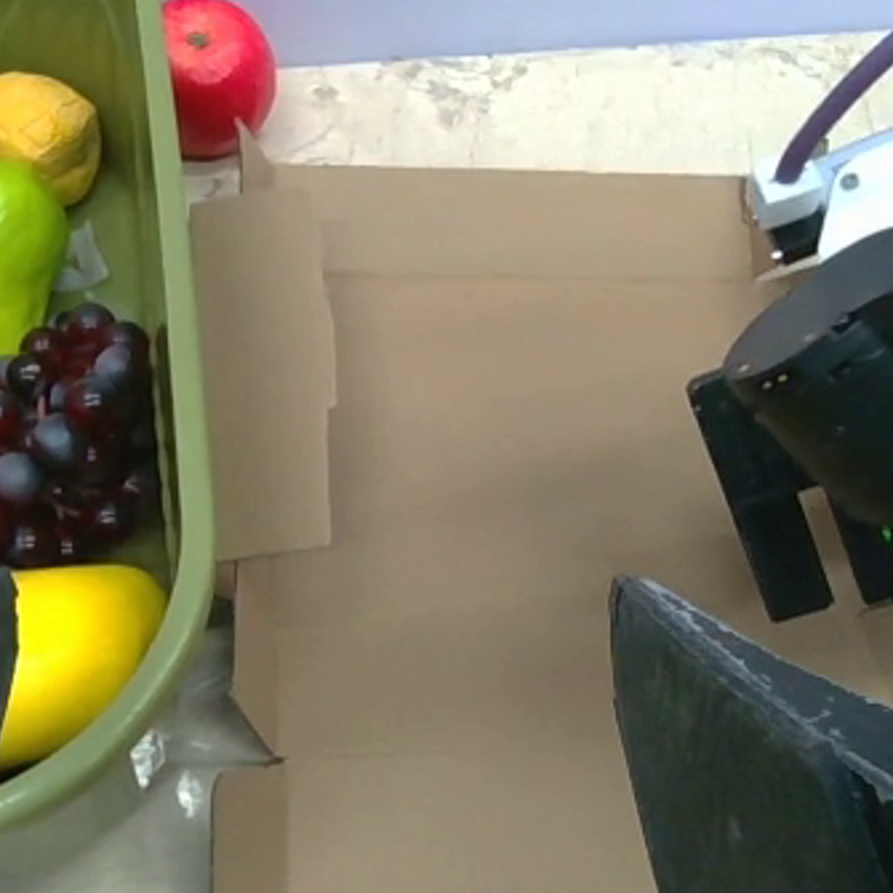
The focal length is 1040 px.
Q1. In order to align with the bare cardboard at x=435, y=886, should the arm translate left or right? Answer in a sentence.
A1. Relative to the end effector, the bare cardboard at x=435, y=886 falls on the right.

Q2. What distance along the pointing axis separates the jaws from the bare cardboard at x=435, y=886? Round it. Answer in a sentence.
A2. Along where the gripper points, the separation between its tips and the bare cardboard at x=435, y=886 is 0.05 meters.

